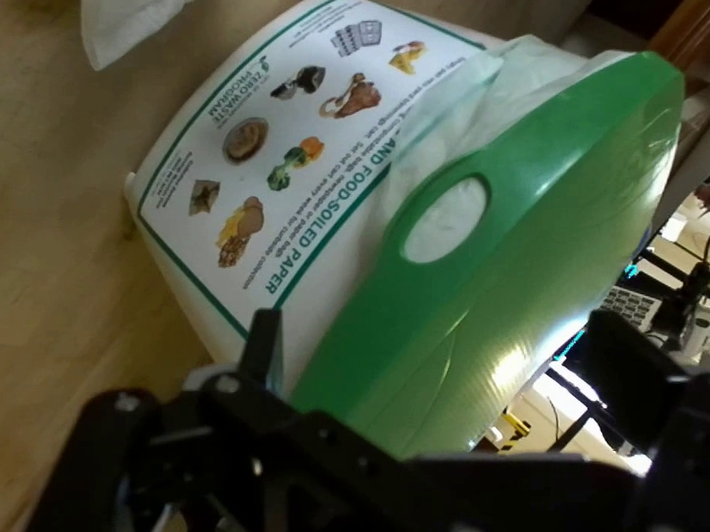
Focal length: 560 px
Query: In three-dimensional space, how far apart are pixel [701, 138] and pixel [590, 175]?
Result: 16.5 inches
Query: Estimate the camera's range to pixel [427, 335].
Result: 8.7 inches
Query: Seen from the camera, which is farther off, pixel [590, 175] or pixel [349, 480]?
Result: pixel [590, 175]
